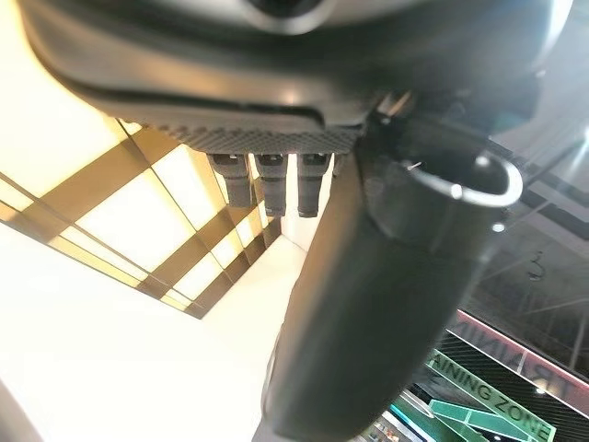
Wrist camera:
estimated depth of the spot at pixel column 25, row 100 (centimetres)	50.6
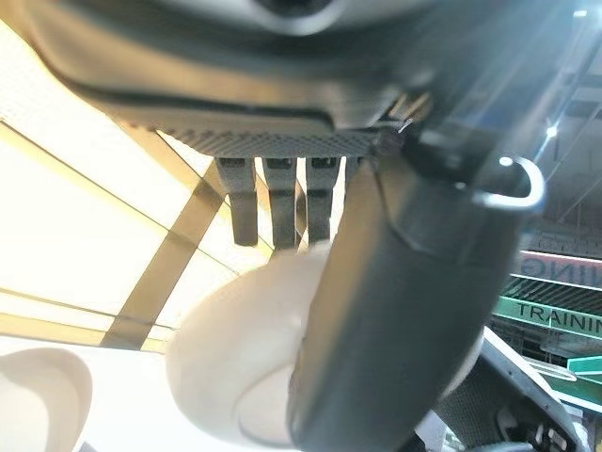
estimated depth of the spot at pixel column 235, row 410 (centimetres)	11.1
